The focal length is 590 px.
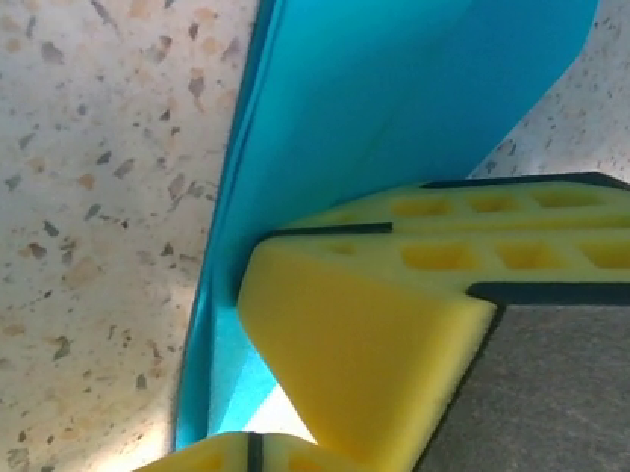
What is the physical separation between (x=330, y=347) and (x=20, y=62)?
5.3 cm

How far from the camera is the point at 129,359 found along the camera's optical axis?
3.48 inches

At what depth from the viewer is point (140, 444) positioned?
0.317ft

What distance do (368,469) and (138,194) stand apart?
0.160ft

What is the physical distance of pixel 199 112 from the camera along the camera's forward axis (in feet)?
0.266

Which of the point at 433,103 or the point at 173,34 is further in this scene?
the point at 433,103

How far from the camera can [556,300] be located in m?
0.070

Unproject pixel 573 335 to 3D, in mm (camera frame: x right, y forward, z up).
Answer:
(29, 70, -11)

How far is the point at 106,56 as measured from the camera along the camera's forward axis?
6.8 cm

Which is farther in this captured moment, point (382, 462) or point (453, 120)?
point (453, 120)

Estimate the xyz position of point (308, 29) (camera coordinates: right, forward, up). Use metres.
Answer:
(-0.001, 0.087, 0.030)

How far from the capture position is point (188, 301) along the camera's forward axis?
93 millimetres

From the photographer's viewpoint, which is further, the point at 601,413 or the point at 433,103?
the point at 433,103

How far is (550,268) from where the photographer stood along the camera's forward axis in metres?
0.079

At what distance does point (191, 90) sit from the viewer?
0.079 m

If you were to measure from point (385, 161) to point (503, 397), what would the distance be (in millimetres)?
51

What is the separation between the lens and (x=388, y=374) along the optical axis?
0.252ft

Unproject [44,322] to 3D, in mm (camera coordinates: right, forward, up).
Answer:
(-36, 75, -12)

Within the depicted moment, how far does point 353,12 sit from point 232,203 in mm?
34

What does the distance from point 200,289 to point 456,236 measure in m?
0.040
